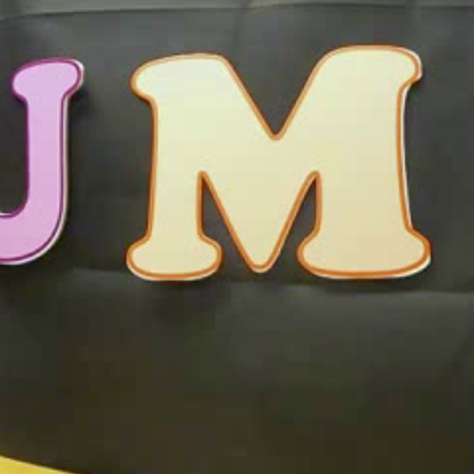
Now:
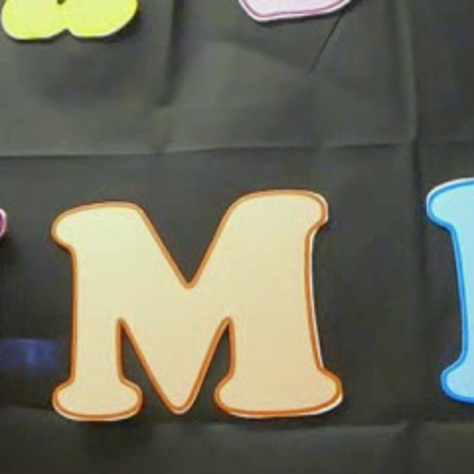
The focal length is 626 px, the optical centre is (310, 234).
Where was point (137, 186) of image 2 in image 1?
[222, 39]
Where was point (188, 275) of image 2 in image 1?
[275, 127]
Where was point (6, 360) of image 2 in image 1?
[78, 219]
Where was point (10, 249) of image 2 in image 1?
[86, 104]
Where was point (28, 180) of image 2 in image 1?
[107, 34]
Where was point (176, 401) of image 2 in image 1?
[257, 260]
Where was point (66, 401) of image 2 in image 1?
[140, 260]
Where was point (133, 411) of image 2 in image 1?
[211, 270]
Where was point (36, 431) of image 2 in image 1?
[105, 295]
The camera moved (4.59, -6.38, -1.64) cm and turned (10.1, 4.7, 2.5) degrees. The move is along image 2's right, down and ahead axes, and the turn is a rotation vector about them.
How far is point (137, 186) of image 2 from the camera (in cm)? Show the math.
Match in image 1: (222, 39)
Lens distortion: too large to triangulate
Depth by eye ≈ 79.9 cm
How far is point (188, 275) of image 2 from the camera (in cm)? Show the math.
Match in image 1: (275, 127)
Lens distortion: too large to triangulate
Depth by eye ≈ 77.2 cm
